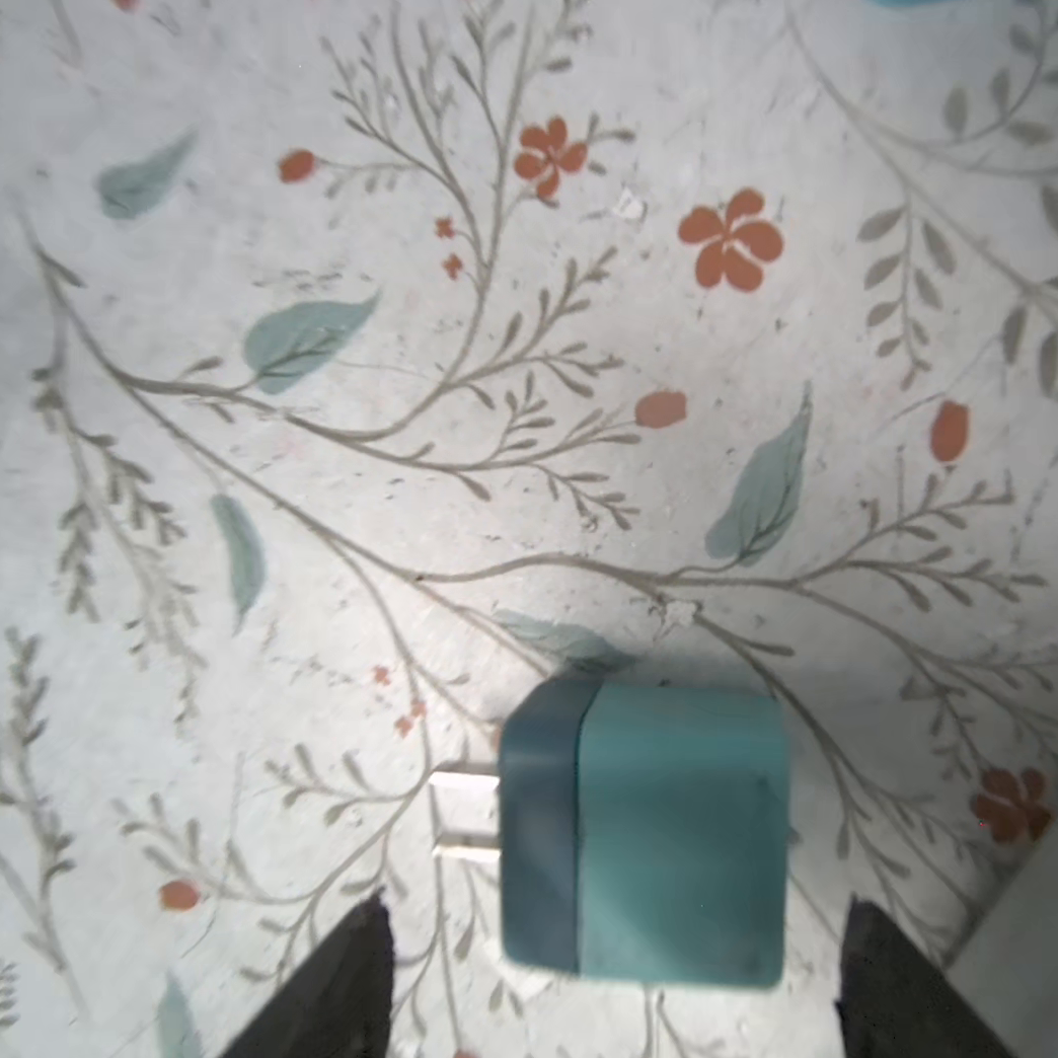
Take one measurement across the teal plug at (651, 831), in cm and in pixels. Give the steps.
Physical span ≈ 4.5 cm
Endpoints: (498, 825), (786, 837)
Apparent span = √((786 - 498)² + (837 - 825)²) = 288 px
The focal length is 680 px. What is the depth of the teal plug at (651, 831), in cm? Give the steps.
Distance from the camera = focal length · physical span / apparent span = 680 · 4.5 / 288 = 10.6 cm
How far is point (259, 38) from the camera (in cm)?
13.0
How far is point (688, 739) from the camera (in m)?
0.105
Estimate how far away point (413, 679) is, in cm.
13.8
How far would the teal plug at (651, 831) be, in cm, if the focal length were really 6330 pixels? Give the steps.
Distance from the camera = focal length · physical span / apparent span = 6330 · 4.5 / 288 = 98.9 cm
